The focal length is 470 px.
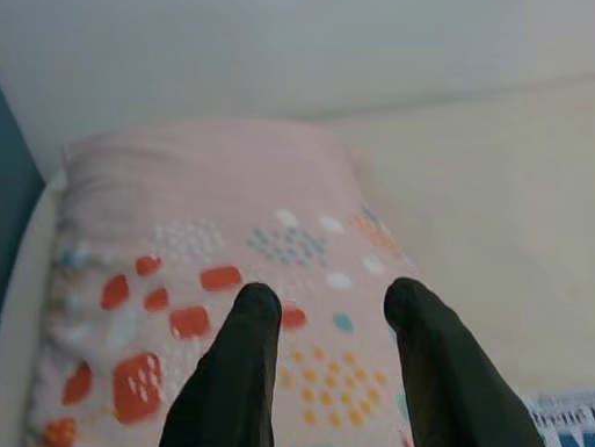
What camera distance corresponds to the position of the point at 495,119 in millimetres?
867

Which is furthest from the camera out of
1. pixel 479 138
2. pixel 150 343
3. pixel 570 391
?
pixel 479 138

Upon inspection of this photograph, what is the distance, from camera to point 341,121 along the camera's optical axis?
2.870 ft

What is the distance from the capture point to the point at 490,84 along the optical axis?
0.953m

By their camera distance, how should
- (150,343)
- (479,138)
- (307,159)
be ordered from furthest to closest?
1. (479,138)
2. (307,159)
3. (150,343)

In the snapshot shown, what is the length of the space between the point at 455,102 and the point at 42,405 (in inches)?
33.84

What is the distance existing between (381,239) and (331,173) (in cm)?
11.9

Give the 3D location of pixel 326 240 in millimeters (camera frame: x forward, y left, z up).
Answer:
(391, -24, -14)

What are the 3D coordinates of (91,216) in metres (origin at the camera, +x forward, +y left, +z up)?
(0.447, 0.195, 0.006)

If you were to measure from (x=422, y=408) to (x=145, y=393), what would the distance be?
0.238 meters

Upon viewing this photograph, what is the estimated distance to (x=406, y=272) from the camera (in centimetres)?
39.6

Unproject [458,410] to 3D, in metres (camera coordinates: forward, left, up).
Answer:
(0.067, -0.023, -0.027)

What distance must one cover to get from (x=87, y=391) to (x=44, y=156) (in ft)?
2.070

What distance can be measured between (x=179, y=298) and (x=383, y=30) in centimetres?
67.7

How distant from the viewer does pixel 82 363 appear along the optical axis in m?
0.315

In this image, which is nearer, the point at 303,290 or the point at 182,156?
the point at 303,290

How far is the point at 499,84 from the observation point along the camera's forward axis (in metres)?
0.959

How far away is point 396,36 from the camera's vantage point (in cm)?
84.6

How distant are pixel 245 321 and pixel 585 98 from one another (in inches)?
41.36

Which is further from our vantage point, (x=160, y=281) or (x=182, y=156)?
(x=182, y=156)

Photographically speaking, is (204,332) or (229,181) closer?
(204,332)

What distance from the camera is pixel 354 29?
821 millimetres

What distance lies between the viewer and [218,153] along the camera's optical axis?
1.651 feet
